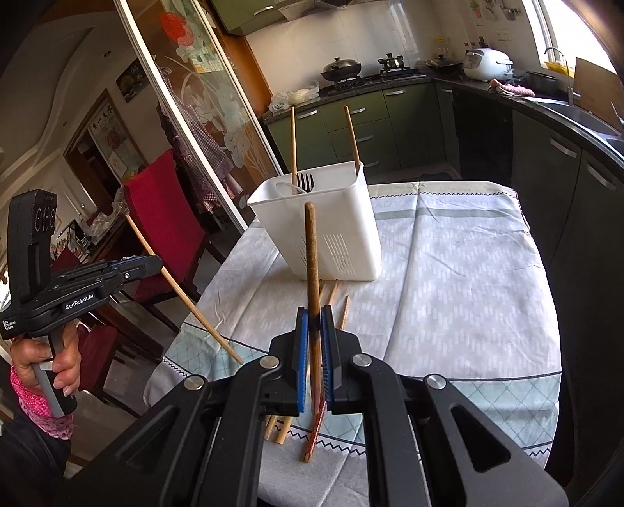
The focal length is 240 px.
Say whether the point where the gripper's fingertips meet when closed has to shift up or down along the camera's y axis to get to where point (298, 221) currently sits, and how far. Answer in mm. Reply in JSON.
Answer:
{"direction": "up", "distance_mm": 80}

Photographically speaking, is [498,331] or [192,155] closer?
[498,331]

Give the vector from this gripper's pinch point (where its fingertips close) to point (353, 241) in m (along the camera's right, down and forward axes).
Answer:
(0.051, -0.055, 0.154)

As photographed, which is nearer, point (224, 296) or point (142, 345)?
point (224, 296)

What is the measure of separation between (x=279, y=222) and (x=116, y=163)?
3.662 m

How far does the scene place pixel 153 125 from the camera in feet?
6.566

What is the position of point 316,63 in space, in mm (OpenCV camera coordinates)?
(51, -1673, 1571)

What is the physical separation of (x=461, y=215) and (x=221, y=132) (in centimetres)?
114.9

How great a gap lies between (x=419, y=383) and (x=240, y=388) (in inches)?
2.27

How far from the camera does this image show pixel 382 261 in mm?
354

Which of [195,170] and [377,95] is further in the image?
[377,95]

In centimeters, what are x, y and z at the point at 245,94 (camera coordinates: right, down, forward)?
(-44.8, -112.4, 133.7)

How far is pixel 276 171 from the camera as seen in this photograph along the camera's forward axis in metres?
1.698

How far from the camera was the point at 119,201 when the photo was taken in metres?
1.398

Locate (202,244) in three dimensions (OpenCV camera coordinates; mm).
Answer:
(-648, -78, 1348)

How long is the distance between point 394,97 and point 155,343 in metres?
2.386

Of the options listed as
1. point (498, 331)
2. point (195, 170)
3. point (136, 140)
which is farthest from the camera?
point (136, 140)

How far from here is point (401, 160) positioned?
1.671m

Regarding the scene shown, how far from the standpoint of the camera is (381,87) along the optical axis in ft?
4.206

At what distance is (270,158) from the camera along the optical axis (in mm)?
1630

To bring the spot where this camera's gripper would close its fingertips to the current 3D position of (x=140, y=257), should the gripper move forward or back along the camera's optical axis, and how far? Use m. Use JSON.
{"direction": "forward", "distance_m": 0.051}

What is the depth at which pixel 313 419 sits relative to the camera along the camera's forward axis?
0.226 m

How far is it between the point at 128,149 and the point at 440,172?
137.58 inches

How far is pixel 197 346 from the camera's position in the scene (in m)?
0.364

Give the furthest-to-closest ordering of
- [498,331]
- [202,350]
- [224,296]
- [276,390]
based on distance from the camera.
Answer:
[224,296] > [202,350] > [498,331] > [276,390]

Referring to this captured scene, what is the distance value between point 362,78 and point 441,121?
69.7 cm

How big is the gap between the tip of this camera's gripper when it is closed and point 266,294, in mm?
277
